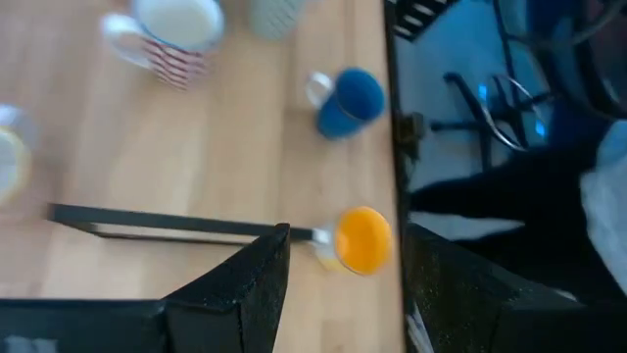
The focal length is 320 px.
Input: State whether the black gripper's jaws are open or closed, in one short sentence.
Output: The gripper's jaws are open.
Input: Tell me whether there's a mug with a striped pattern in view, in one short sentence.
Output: Yes, there's a mug with a striped pattern near the top of the photo.
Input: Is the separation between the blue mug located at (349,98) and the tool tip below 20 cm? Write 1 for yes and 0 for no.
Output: 0
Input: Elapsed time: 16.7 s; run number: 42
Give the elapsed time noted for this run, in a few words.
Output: 16.7 s
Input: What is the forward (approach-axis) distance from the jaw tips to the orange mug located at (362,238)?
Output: ~25.7 cm
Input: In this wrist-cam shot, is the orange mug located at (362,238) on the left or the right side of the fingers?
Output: right
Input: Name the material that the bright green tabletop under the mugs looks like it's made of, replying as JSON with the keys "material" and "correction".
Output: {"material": "wood", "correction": "The tabletop is light brown, not bright green."}
